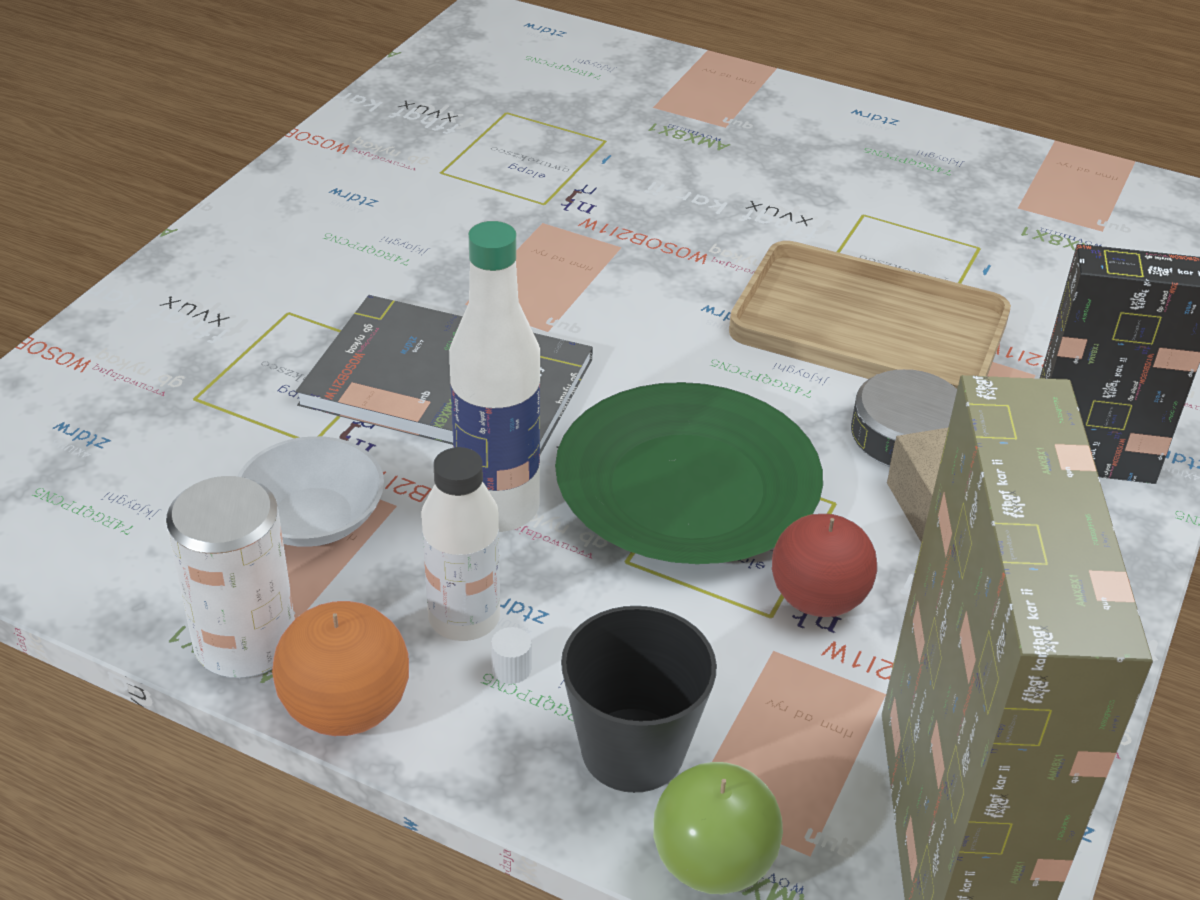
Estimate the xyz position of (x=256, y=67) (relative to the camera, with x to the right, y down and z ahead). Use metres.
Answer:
(-0.666, -0.741, 3.073)

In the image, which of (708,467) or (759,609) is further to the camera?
(708,467)

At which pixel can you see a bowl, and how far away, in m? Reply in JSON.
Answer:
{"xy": [318, 487], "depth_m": 1.139}

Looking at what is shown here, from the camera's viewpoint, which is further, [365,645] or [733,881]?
[365,645]

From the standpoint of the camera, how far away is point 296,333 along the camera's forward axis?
1.278 meters

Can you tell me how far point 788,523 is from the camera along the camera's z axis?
110.7cm

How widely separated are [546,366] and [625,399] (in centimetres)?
7.5

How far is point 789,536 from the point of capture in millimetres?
1044

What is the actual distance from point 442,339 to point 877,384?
0.341 meters

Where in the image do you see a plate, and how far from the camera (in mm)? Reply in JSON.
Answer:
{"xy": [688, 472], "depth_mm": 1163}

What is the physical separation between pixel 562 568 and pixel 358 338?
0.937 feet

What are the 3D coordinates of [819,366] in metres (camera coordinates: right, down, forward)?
(0.175, -0.067, 1.266)

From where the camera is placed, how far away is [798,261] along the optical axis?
1368 mm

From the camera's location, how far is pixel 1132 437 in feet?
3.764

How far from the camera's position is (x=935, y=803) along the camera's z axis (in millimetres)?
835

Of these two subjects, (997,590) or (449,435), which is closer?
(997,590)

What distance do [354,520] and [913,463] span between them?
394 mm

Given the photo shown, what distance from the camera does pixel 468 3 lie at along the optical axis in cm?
171.5

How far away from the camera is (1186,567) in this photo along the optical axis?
3.644ft
